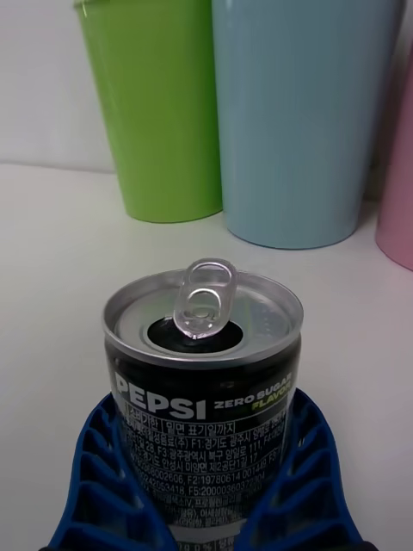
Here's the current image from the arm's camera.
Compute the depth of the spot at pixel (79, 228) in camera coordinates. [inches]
Roughly 16.5 in.
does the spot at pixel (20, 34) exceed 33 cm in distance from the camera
yep
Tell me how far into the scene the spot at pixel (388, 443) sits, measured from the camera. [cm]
Looks like 16.9 cm.
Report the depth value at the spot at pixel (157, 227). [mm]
Roughly 401 mm from the viewpoint.
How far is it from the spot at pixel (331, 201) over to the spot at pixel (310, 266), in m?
That's roughly 0.062 m.
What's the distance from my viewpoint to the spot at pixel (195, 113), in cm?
34.2 cm or so.
